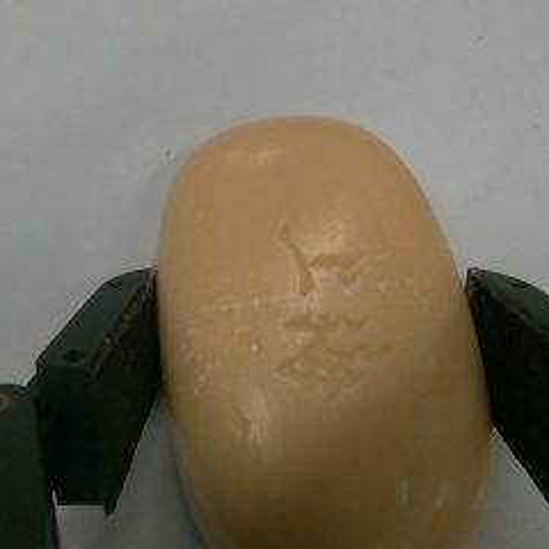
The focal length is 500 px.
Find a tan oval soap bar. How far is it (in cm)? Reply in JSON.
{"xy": [323, 376], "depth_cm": 7.2}
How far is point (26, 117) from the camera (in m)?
0.126
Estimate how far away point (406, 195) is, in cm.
8.6
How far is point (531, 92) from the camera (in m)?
0.132
